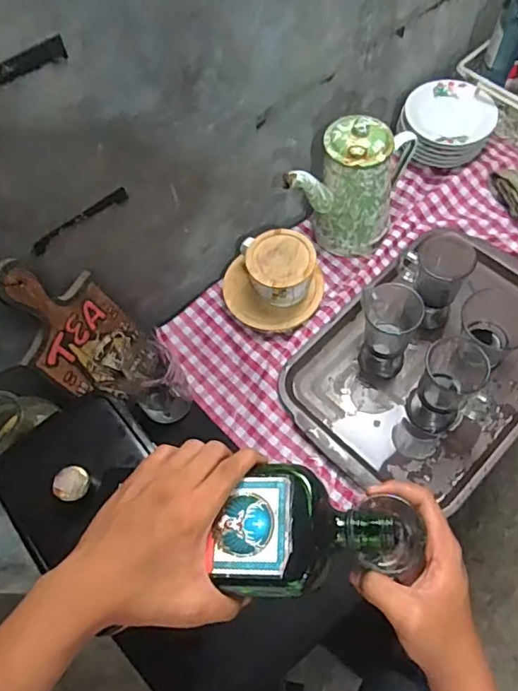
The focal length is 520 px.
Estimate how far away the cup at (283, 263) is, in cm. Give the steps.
Opposite edges: (280, 228), (280, 307)
Actual size ≈ 12.1 cm
Size in pixels = 307 - 228 = 79 px
Depth = focal length * actual size / size in pixels = 520 * 12.1 / 79 = 79.6 cm
